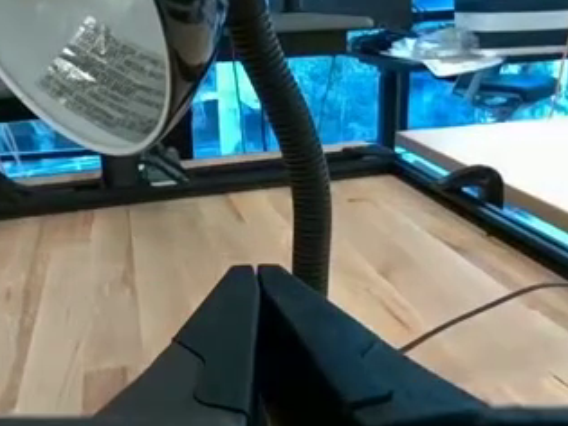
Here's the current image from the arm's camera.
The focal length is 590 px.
[INFO] the point at [217, 181] to the point at [210, 230] depth separation: 126 millimetres
[INFO] the point at [141, 262] depth value: 576 millimetres
[INFO] the point at [193, 363]–the point at [386, 360] distance: 22 millimetres
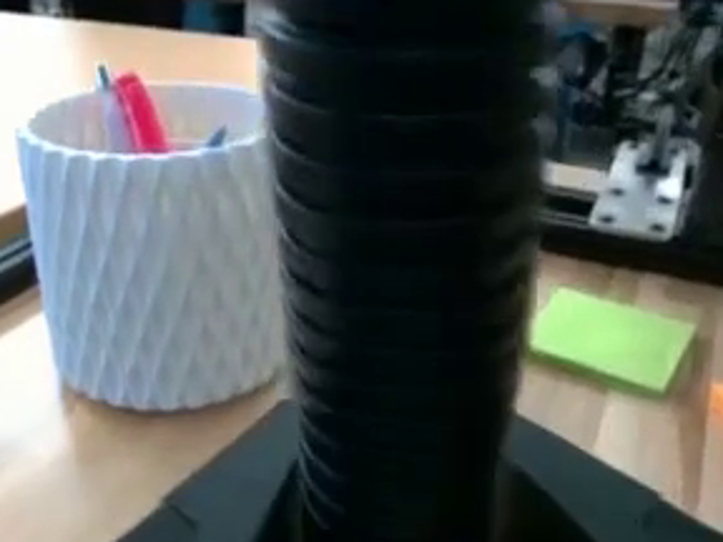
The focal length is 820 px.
[INFO] the point at [641, 184] to the point at [310, 257] depth separation: 498 millimetres
[INFO] the point at [149, 470] depth value: 318 millimetres
[INFO] the point at [149, 470]–the point at [576, 352] distance: 212 millimetres
